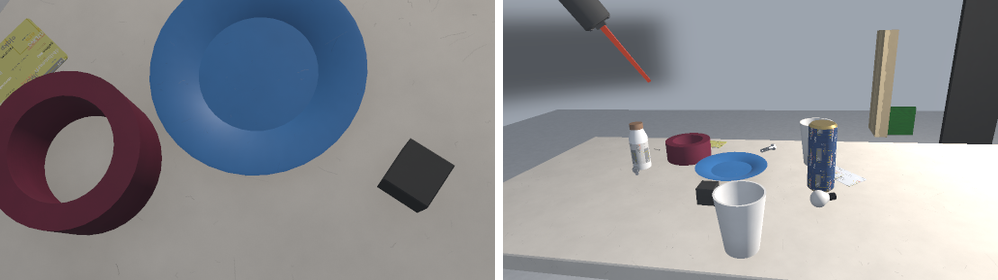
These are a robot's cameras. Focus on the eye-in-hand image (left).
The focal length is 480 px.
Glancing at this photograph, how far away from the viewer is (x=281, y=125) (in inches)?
14.49

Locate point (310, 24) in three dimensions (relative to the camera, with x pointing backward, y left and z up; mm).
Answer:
(-381, -49, 90)

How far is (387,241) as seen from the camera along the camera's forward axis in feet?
1.116

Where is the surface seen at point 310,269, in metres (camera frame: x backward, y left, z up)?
(-0.342, -0.045, -0.093)

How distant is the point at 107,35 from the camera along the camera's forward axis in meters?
0.412

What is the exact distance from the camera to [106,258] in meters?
0.365

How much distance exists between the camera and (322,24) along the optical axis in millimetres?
377

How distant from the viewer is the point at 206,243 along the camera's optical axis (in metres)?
0.357

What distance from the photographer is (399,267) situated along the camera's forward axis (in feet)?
1.097

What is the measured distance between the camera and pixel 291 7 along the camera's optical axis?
1.265 ft

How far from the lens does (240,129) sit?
0.372 m
